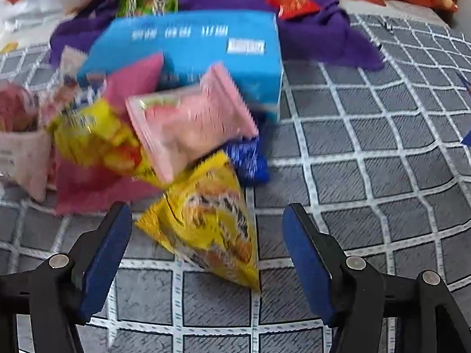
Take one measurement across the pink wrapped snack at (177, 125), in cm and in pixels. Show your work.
Physical size ~ 6.9 cm
Opposite edges: (141, 144), (240, 95)
Apparent size = sqrt((240 - 141)**2 + (144 - 95)**2) = 110 px
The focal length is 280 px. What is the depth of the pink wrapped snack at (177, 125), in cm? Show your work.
Depth = focal length * physical size / apparent size = 280 * 6.9 / 110 = 17.6 cm
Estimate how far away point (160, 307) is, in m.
0.133
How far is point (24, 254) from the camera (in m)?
0.154
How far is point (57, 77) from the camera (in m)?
0.291
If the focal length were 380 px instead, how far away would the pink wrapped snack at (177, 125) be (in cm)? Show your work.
Depth = focal length * physical size / apparent size = 380 * 6.9 / 110 = 23.8 cm
